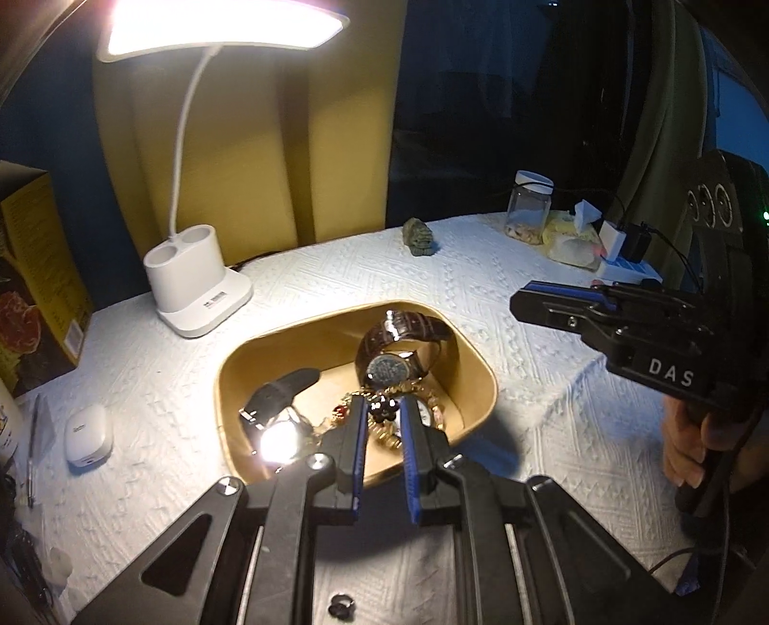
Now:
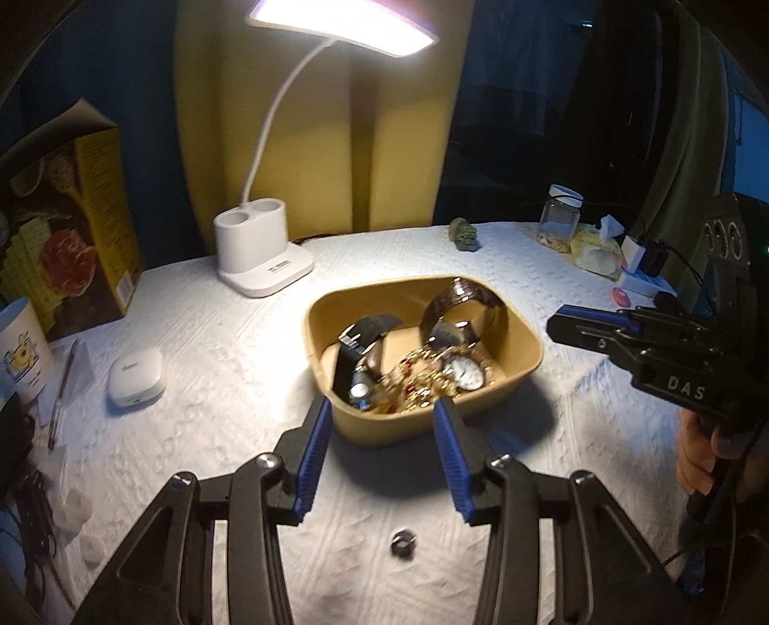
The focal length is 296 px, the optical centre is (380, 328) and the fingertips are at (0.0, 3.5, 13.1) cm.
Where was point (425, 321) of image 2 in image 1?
[358, 360]
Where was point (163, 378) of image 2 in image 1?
[109, 436]
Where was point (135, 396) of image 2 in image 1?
[87, 457]
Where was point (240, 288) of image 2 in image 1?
[176, 329]
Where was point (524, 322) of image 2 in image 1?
[476, 354]
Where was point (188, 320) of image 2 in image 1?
[131, 368]
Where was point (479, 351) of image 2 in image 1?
[426, 386]
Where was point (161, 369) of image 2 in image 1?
[106, 428]
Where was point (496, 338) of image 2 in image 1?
[447, 368]
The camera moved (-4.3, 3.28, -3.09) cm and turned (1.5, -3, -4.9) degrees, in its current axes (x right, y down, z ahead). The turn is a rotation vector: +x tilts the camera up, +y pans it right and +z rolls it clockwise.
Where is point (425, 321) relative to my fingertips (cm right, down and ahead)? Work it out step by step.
Match in image 1: (358, 360)
Lens distortion: small
With the camera's turn undone = (358, 360) rotated by (-1.5, 3, 4.9) degrees = (370, 366)
Disparity in x = 370 - 425 = -55 px
Pixels from centre = 370 - 380 = -10 px
Depth = (focal length * move right - pixels from centre * move ahead) / disparity = (296 * (-4.3) - (-10) * (-3.09)) / (-55) = (-1272.8 - 30.9) / (-55) = -1303.7 / (-55) = 23.7 cm
Right of the camera = (x - centre x) * depth / focal length = (425 - 380) * 23.7 / 296 = 3.6 cm
Down from the camera = (y - centre y) * depth / focal length = (321 - 328) * 23.7 / 296 = -0.6 cm
From the fingertips = (right, down, depth) - fingertips = (3.6, -0.6, 23.7) - (0.0, 3.5, 13.1) = (3.6, -4.1, 10.6) cm
Between the fingers? no
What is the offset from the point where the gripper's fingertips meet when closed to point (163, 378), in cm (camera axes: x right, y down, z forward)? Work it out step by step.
Match in image 1: (109, 436)
Lens distortion: too large to triangulate
Estimated depth: about 19.1 cm
Right of the camera: about -17.7 cm
Down from the camera: about 4.1 cm
From the fingertips = (right, down, depth) - fingertips = (-17.7, 4.1, 19.1) - (0.0, 3.5, 13.1) = (-17.7, 0.6, 6.0) cm
Between the fingers? no
